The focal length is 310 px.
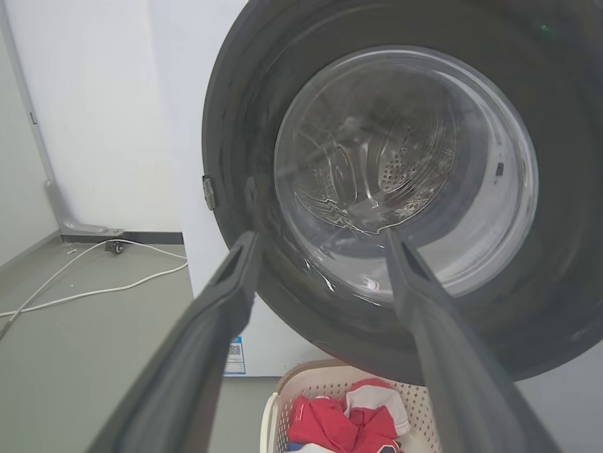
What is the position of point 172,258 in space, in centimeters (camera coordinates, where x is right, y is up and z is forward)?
(-44.8, -11.3, 112.9)

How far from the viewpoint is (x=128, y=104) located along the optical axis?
3.122 ft

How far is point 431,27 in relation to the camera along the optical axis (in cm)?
32.4

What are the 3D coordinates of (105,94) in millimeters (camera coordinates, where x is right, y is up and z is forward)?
(-574, 387, 939)

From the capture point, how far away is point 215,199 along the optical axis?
44.2 centimetres

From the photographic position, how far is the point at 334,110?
42.9 cm

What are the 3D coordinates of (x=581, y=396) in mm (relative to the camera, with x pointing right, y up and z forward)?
(615, -378, 596)

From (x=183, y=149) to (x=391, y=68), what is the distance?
0.986 feet

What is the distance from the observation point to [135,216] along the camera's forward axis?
3.823 ft

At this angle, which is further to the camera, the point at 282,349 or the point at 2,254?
the point at 2,254

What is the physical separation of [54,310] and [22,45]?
0.743m

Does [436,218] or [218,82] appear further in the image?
[436,218]

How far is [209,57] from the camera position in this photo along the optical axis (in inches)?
15.20

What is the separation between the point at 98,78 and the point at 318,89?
829 mm

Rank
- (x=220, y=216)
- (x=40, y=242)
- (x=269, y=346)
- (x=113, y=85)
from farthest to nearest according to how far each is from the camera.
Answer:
(x=40, y=242) > (x=113, y=85) > (x=269, y=346) > (x=220, y=216)

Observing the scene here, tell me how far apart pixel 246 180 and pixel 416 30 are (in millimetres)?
284

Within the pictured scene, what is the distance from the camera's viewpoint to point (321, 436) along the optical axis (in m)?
0.458

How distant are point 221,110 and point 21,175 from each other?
0.944m

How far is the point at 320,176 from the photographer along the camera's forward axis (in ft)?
1.606

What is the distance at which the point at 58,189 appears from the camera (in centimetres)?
111.5

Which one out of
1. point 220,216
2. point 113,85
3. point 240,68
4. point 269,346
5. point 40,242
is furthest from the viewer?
point 40,242

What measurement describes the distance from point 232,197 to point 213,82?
0.488ft

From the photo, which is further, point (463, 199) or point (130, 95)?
point (130, 95)
